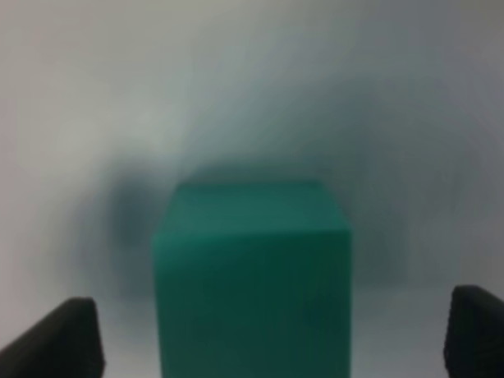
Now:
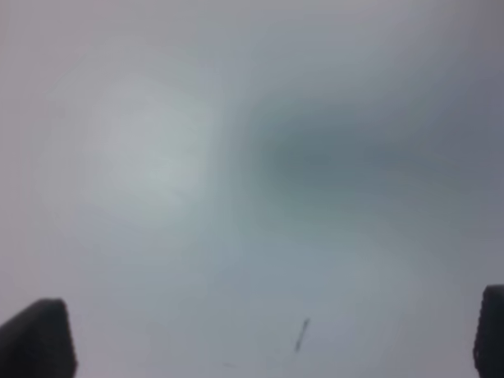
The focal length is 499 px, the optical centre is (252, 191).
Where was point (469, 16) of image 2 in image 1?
out of view
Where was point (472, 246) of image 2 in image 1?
out of view
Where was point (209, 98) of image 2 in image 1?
out of view
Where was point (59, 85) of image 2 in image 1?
out of view
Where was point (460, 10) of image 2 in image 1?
out of view
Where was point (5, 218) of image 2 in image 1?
out of view
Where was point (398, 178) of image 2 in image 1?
out of view
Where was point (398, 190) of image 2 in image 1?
out of view
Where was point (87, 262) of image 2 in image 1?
out of view
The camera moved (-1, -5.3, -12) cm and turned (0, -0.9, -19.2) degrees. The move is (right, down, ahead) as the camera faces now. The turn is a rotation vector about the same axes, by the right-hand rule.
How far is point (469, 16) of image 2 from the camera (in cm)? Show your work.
Match in image 1: out of view, so can't triangulate
Depth by eye ~ 21.5 cm
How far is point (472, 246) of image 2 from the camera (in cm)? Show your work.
Match in image 1: out of view, so can't triangulate
Depth by eye ~ 24.3 cm
